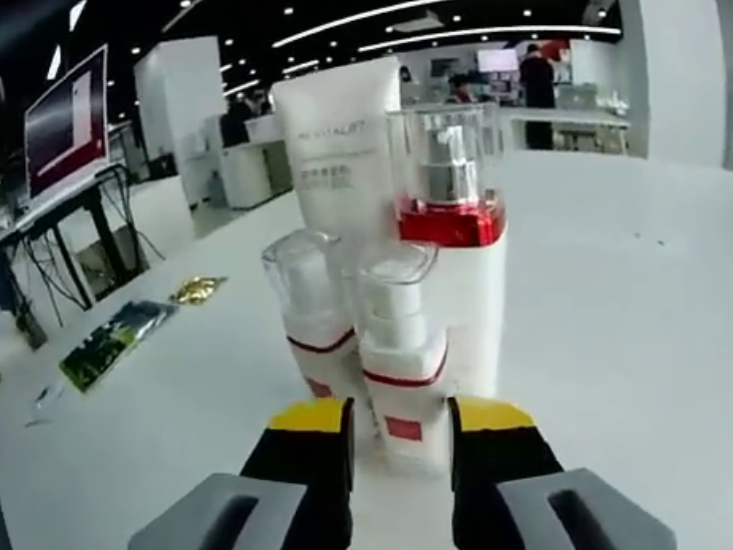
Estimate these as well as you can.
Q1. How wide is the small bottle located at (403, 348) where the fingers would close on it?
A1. Maybe 1.1 in.

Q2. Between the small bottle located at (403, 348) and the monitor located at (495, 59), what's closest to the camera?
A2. The small bottle, by the look of it.

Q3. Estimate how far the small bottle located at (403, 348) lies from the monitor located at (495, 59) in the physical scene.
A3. Looks like 210.0 in.

